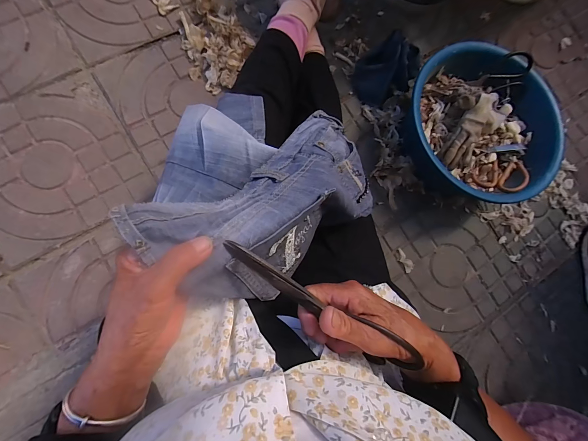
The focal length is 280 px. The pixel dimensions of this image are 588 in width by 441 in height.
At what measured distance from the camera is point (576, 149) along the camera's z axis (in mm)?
697

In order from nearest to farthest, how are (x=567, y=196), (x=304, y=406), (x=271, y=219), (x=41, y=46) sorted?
(x=304, y=406) → (x=271, y=219) → (x=41, y=46) → (x=567, y=196)

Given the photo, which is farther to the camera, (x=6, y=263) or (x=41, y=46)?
(x=41, y=46)

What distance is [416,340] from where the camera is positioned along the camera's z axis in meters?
0.240

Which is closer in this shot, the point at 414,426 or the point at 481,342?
the point at 414,426

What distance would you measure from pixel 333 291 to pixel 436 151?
1.492ft

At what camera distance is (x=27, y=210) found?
53.3 cm

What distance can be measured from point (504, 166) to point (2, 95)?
1038 mm

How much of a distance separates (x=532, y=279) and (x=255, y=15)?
0.872 m

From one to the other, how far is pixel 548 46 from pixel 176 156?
999 millimetres

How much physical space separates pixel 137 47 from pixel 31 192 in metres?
0.370

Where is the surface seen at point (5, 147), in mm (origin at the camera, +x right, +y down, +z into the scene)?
(-559, -141, 540)

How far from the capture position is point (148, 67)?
1.980ft

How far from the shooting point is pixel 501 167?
599 mm

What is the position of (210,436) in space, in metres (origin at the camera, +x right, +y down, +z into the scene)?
(-0.048, 0.124, 0.160)

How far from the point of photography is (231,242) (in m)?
0.230

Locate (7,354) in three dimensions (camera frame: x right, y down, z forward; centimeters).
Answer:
(-50.5, 23.6, 49.1)

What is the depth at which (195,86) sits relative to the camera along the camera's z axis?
0.611 m

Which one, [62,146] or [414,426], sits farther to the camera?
[62,146]

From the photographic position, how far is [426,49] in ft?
2.336

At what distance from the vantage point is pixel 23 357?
498 mm

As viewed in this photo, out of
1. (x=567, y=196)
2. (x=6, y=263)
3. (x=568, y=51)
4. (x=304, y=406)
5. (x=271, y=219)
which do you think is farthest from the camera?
(x=568, y=51)

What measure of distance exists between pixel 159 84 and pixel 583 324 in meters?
1.042
